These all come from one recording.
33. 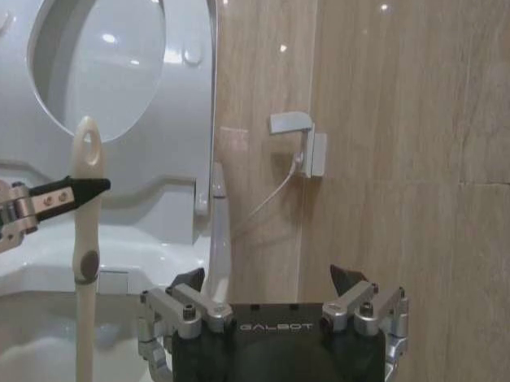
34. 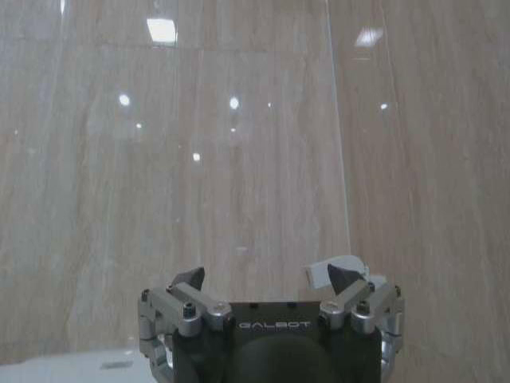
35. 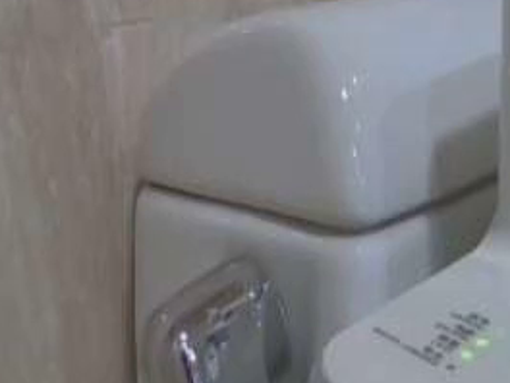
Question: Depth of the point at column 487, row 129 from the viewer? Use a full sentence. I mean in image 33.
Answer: The estimated depth of the point at column 487, row 129 from the camera is 11.1 in.

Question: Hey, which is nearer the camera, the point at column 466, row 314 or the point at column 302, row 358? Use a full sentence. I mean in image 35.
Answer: Weighing the point at column 466, row 314 against the point at column 302, row 358 for camera distance, the nearer is the point at column 466, row 314.

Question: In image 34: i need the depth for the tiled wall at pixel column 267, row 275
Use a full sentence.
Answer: Looking through the camera, the tiled wall at pixel column 267, row 275 is about 26.9 in away.

